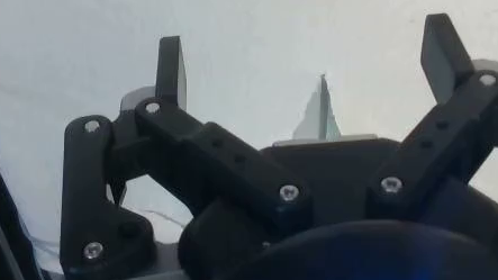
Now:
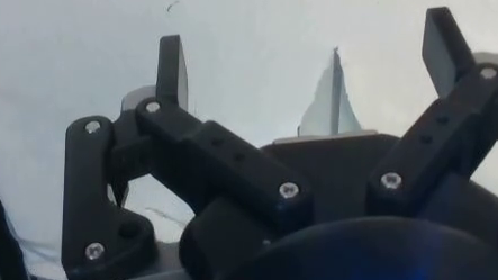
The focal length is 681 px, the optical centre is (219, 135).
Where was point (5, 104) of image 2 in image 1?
[22, 122]
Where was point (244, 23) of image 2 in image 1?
[240, 53]
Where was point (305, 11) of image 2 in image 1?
[295, 44]
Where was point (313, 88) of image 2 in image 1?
[302, 109]
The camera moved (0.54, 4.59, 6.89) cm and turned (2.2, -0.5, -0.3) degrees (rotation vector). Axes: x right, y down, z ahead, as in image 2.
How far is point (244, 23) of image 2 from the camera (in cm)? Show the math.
In image 1: (240, 53)
Lens distortion: small
Without the rotation = (240, 53) rotated by (-2.2, 0.5, 0.3) degrees = (246, 80)
Parallax in y = 80 - 23 = 57 px
Pixels from centre = 80 - 135 = -55 px
Depth = (focal length * move down - pixels from centre * move ahead) / parallax = (681 * 4.59 - (-55) * 6.89) / 57 = (3125.79 - (-378.95)) / 57 = 3504.74 / 57 = 61.5 cm
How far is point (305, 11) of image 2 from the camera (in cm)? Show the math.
In image 1: (295, 44)
Lens distortion: small
Without the rotation = (295, 44) rotated by (-2.2, 0.5, 0.3) degrees = (301, 71)
Parallax in y = 71 - 11 = 60 px
Pixels from centre = 71 - 135 = -64 px
Depth = (focal length * move down - pixels from centre * move ahead) / parallax = (681 * 4.59 - (-64) * 6.89) / 60 = (3125.79 - (-440.96)) / 60 = 3566.75 / 60 = 59.4 cm
